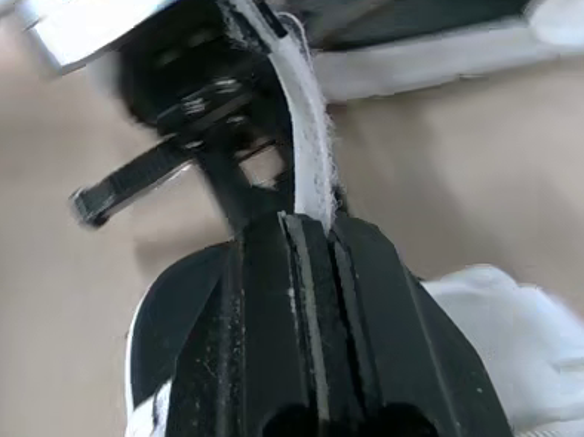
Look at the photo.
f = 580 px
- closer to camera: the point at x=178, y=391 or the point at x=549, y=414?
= point at x=178, y=391
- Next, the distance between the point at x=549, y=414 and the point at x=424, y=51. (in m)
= 0.169
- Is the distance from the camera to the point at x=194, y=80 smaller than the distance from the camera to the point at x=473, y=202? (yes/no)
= yes
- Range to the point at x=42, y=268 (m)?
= 0.197
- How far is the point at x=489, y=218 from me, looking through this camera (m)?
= 0.207
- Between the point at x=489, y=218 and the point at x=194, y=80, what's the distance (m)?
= 0.117
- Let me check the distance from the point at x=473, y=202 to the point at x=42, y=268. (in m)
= 0.153
